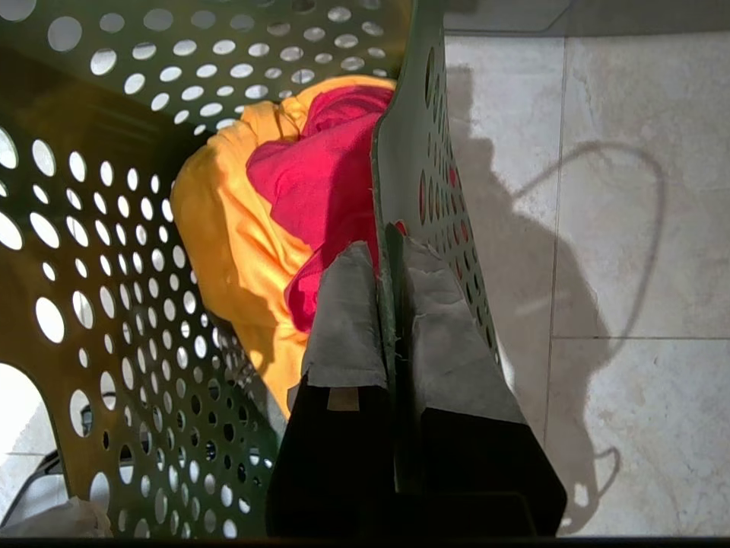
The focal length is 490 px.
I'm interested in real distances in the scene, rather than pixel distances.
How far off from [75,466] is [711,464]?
0.819 metres

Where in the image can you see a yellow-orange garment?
(234,227)

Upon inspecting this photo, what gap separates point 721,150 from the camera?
0.651 meters

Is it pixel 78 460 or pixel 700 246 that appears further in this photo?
pixel 700 246

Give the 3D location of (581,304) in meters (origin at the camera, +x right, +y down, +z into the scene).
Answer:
(0.299, 0.042, 0.690)

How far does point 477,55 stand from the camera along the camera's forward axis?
25.34 inches

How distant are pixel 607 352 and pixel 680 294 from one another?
12.4cm

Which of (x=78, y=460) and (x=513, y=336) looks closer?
(x=78, y=460)

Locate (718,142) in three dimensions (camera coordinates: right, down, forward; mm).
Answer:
(457, -170, 649)

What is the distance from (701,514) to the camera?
71.9 cm

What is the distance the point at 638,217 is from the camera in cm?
66.8

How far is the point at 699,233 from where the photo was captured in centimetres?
66.6

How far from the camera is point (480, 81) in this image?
0.648 m

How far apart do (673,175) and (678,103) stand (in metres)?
0.091

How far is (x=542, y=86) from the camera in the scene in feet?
2.125

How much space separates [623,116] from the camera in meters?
0.650

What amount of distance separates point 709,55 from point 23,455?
115.3cm

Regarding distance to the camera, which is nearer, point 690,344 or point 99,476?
point 99,476
